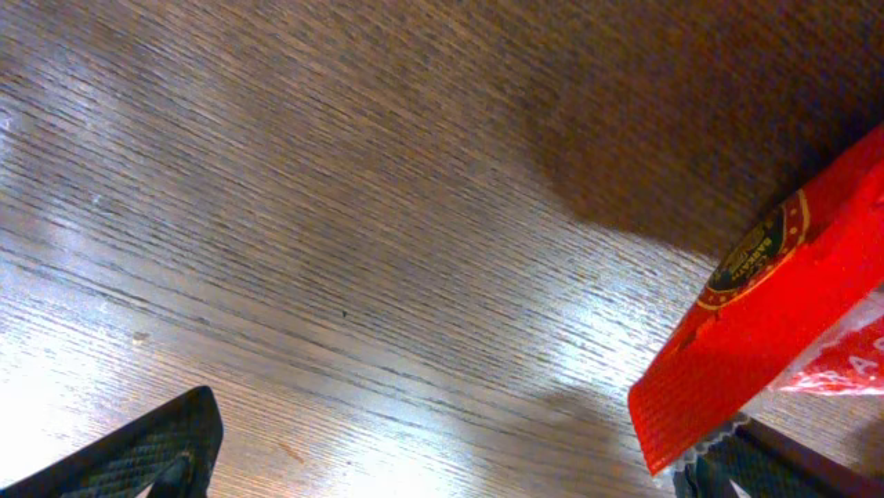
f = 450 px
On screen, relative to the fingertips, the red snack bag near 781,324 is higher.
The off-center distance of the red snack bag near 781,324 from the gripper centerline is 6 cm right.
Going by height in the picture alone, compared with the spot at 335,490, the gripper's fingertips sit higher.
